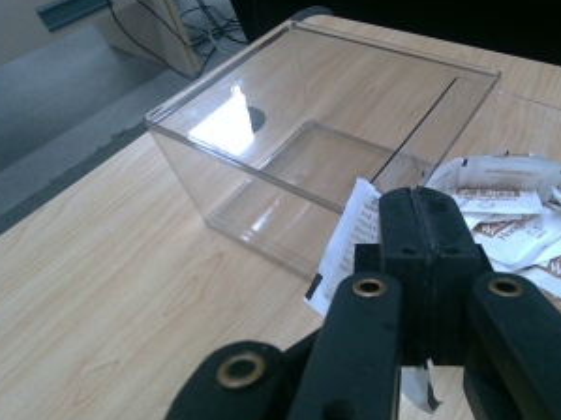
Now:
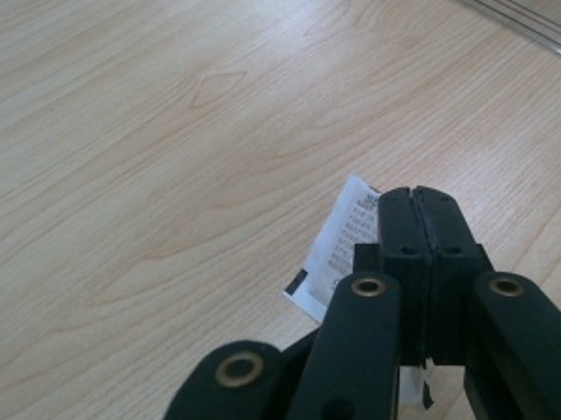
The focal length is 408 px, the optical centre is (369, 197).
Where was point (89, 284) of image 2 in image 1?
out of view
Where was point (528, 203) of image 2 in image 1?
out of view
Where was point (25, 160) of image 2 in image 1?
out of view
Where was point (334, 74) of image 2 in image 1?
[183, 348]
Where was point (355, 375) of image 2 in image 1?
on the gripper
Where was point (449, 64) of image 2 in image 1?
[265, 322]
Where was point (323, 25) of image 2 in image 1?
[177, 303]
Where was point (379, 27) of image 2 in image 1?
[217, 297]
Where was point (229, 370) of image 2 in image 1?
on the gripper
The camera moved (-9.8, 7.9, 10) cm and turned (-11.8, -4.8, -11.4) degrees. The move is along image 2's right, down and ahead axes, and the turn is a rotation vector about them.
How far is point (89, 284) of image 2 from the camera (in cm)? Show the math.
Same point in image 1: out of view, so can't triangulate
Depth by eye ≈ 14.6 cm
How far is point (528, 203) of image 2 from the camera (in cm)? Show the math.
Same point in image 1: out of view, so can't triangulate
Depth by eye ≈ 16.0 cm
